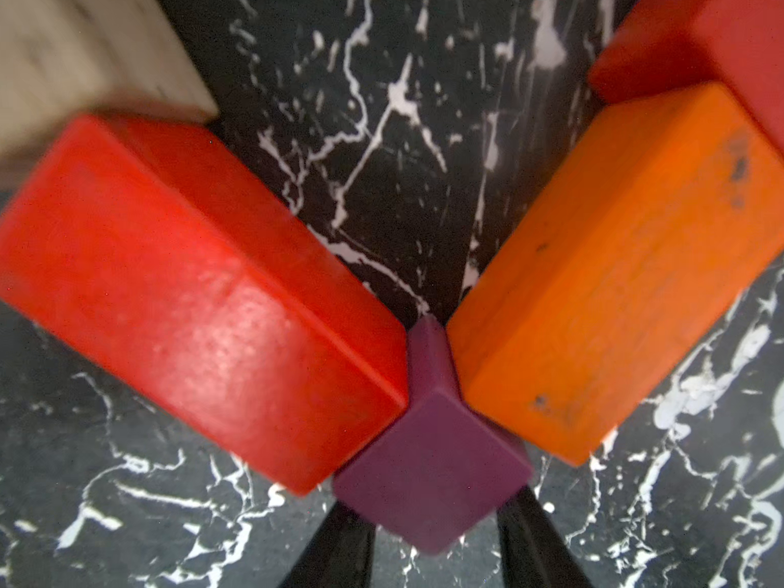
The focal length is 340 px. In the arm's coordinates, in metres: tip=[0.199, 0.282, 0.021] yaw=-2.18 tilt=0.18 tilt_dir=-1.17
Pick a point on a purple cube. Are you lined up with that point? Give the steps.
Purple cube: at (434, 469)
Spot straight below the gripper: (455, 457)
Gap right in the image ≈ -0.008 m
Gap up in the image ≈ 0.027 m (as if seen from straight overhead; perspective puts the point's pixel below the landing spot)
Image right, in the arm's axes = (cos(yaw), sin(yaw)) = (cos(-2.18), sin(-2.18)) = (-0.572, -0.820)
Image up, in the arm's axes = (-sin(yaw), cos(yaw)) = (0.820, -0.572)
Move = gap right * image right + gap up * image up = -0.008 * (-0.572, -0.820) + 0.027 * (0.820, -0.572) = (0.027, -0.009) m
Target = tip + move = (0.199, 0.282) + (0.027, -0.009) = (0.226, 0.273) m
Distance to move = sqrt(0.027^2 + (-0.009)^2) = 0.028 m
Lined up (within 0.02 m)? 0.028 >= 0.02, so no
